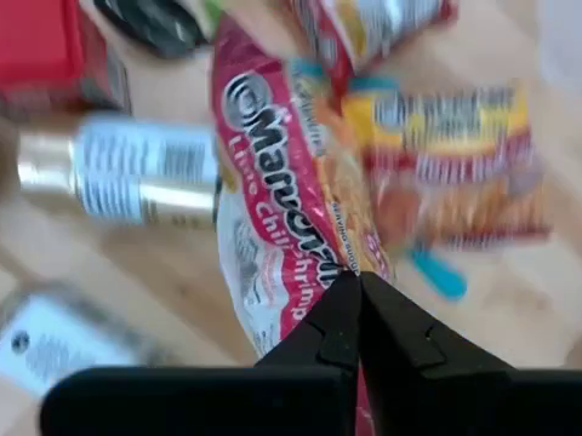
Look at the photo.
Query: Compute the depth of the red box in camera coordinates.
Result: approximately 7.1 inches
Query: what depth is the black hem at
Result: I'd need a view that shows the black hem, and this one doesn't.
Query: Give the pixel coordinates of a printed label.
Result: (115, 170)
